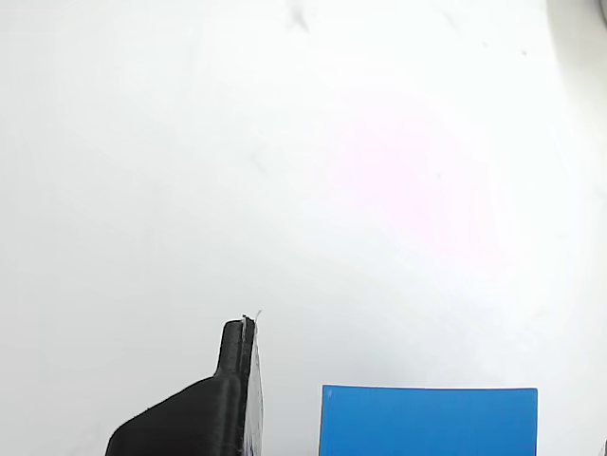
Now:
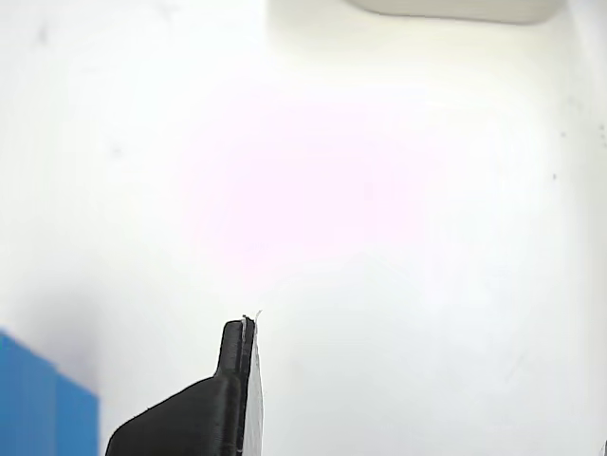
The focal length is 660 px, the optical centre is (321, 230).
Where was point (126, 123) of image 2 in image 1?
[421, 149]
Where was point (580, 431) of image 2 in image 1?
out of view
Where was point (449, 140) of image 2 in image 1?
out of view
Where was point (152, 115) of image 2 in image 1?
[448, 144]
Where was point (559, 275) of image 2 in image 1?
out of view
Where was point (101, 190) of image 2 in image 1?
[406, 220]
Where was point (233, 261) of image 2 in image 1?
[550, 307]
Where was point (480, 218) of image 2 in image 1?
out of view
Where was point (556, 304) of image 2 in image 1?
out of view
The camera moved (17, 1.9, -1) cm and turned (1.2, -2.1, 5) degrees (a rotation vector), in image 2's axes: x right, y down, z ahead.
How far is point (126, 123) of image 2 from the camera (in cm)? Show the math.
Same point in image 1: (421, 149)
Lens distortion: too large to triangulate
Estimated depth ≈ 34.9 cm
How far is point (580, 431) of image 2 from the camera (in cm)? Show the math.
Same point in image 1: out of view, so can't triangulate
Estimated depth ≈ 26.8 cm
